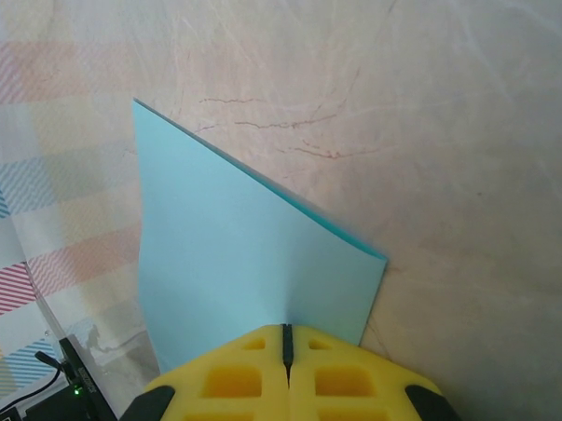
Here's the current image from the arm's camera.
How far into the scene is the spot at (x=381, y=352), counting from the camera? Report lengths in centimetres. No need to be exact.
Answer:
7 centimetres
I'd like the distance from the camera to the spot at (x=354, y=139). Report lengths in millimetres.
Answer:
62 millimetres
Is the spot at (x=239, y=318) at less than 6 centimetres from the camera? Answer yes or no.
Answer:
no
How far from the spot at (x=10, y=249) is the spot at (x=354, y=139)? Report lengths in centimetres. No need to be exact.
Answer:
73 centimetres
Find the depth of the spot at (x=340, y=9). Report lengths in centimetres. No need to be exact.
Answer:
6 centimetres
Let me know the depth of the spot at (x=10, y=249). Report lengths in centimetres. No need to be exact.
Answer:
61 centimetres
